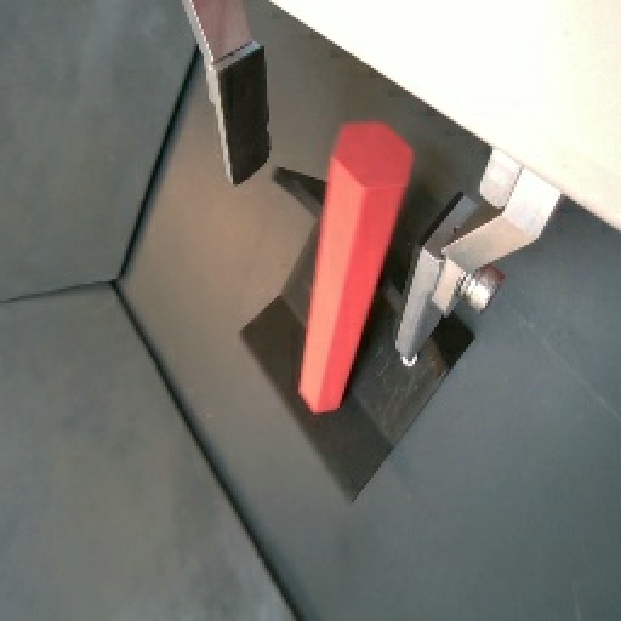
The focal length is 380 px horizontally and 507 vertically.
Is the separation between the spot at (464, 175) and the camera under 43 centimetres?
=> Yes
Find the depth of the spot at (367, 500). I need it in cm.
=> 28 centimetres
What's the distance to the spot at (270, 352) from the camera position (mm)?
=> 277 millimetres
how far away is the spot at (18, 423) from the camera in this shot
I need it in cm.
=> 37 centimetres
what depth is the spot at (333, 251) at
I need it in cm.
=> 17 centimetres
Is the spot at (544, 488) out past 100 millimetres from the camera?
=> Yes
